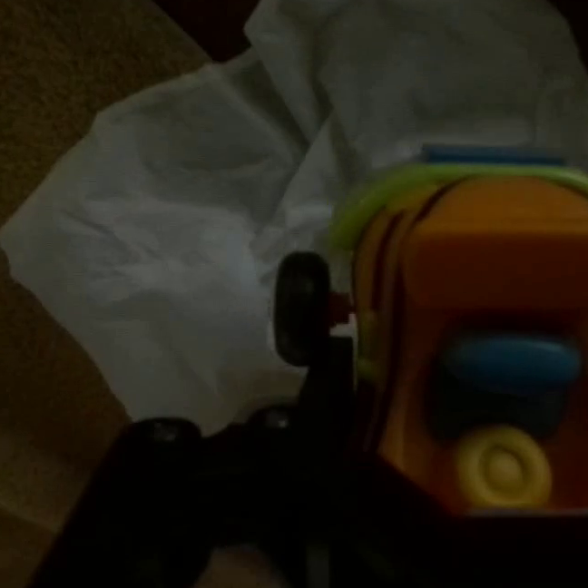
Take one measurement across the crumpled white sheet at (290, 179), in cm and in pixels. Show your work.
True size ~ 17.2 cm
Endpoints: (70, 332), (548, 1)
Apparent size = sqrt((548 - 70)**2 + (332 - 1)**2) = 581 px
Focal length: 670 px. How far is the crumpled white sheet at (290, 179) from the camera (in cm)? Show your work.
Distance = focal length * true size / apparent size = 670 * 17.2 / 581 = 19.8 cm
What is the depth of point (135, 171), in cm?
19.7
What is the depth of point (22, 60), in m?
0.20
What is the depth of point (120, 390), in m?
0.22
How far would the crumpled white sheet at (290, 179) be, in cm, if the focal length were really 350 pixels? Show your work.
Distance = focal length * true size / apparent size = 350 * 17.2 / 581 = 10.4 cm
